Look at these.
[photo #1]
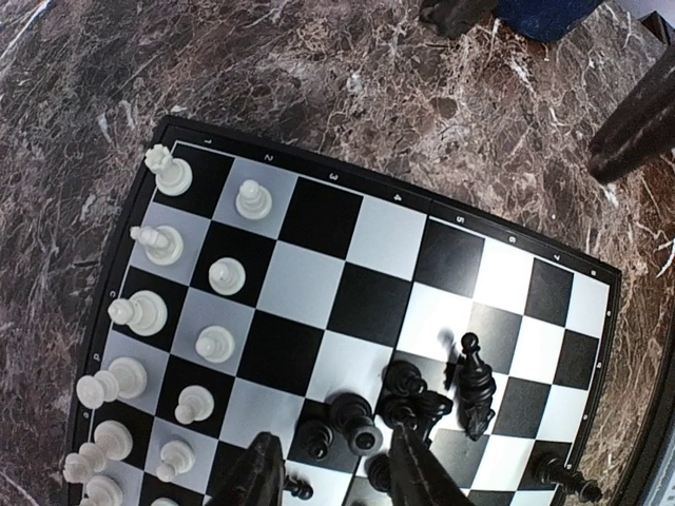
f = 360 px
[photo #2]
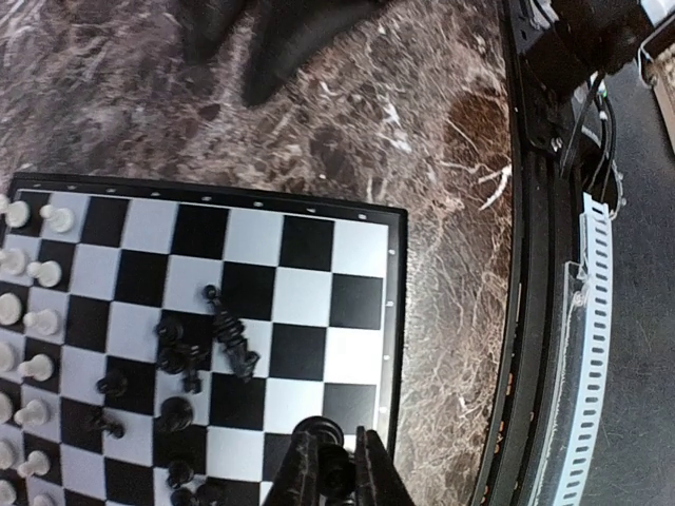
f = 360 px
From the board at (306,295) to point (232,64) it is 7.4 inches.
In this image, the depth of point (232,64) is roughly 9.8 inches.
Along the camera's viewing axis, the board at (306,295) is 8.1 inches out.
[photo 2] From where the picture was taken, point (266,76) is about 4.2 inches away.
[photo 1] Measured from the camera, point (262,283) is 6.1 inches away.
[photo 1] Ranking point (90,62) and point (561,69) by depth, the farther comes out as point (561,69).
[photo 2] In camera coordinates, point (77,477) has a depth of 6.1 inches.
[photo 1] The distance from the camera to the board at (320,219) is 6.4 inches.
